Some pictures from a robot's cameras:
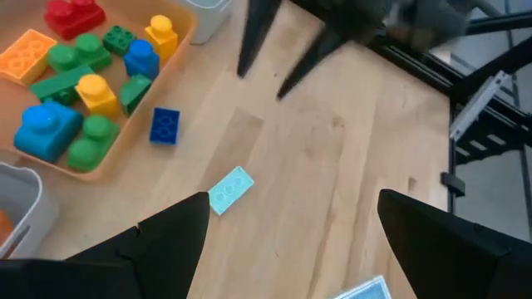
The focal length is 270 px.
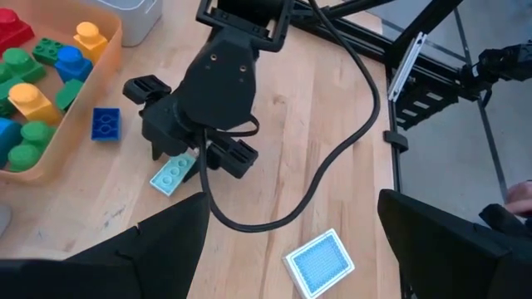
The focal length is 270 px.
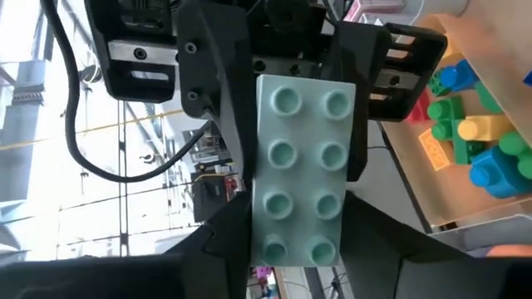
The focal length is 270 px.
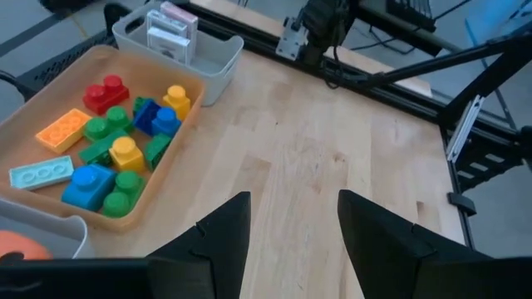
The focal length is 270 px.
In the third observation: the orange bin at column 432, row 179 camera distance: 44.7cm
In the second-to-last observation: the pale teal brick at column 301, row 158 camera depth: 8.5cm
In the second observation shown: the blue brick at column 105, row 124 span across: 3.8cm
